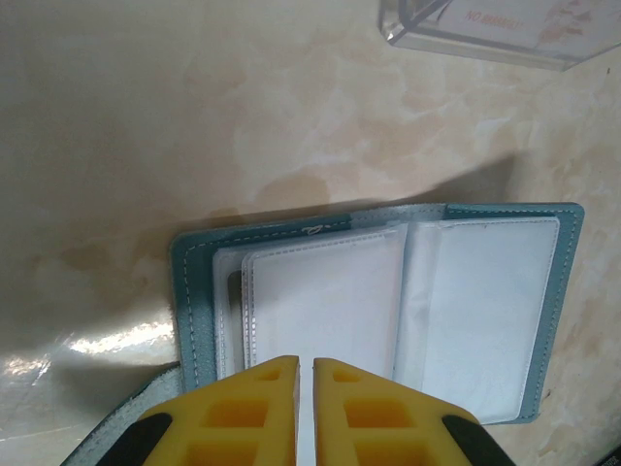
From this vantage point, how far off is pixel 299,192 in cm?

approximately 11.9cm

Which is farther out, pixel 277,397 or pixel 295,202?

pixel 295,202

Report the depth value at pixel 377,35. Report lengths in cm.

approximately 11.7cm

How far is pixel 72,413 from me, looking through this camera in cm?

approximately 10.3cm

